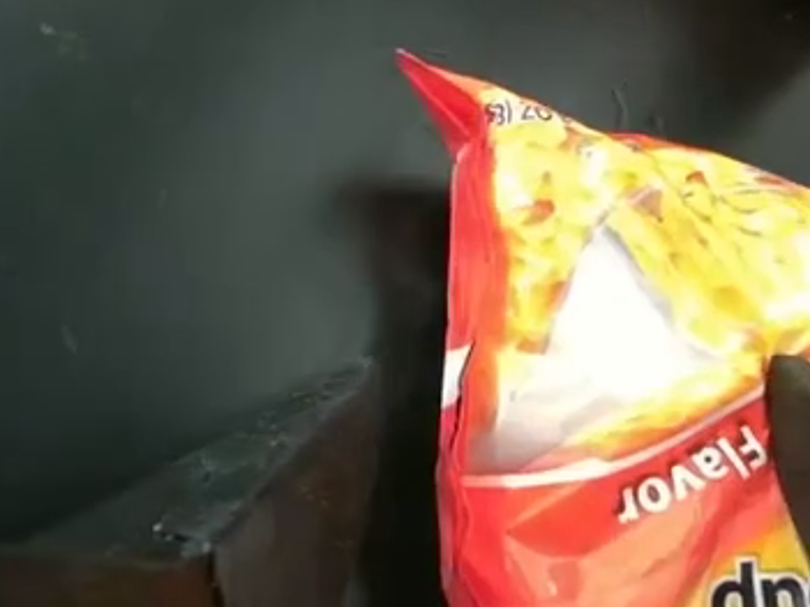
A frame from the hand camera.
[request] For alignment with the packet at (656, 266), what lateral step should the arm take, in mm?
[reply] right by 10
